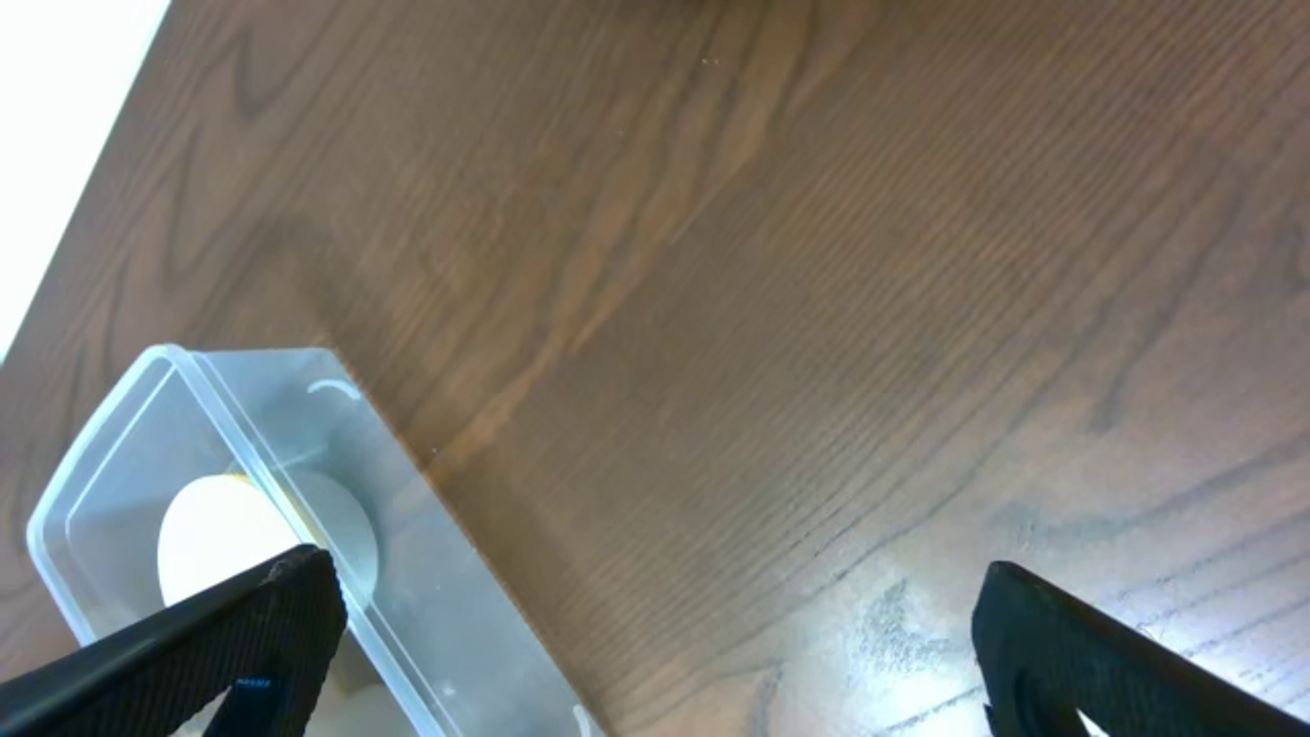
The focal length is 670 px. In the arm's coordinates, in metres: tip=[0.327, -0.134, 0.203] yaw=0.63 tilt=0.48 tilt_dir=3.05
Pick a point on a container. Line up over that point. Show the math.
Container: at (175, 408)
Going straight down, the gripper lands at: (827, 391)
Offset right in the image ≈ -0.326 m
Offset up in the image ≈ -0.021 m
Image right, in the arm's axes = (cos(yaw), sin(yaw)) = (cos(0.63), sin(0.63)) = (0.808, 0.589)
Image up, in the arm's axes = (-sin(yaw), cos(yaw)) = (-0.589, 0.808)
Move = offset right * image right + offset up * image up = -0.326 * (0.808, 0.589) + (-0.021) * (-0.589, 0.808) = (-0.251, -0.209) m
Target = tip + move = (0.327, -0.134) + (-0.251, -0.209) = (0.076, -0.343) m
Length of the move = sqrt((-0.251)^2 + (-0.209)^2) = 0.327 m
Lined up before moving (within 0.02 m)? 0.327 >= 0.02, so no
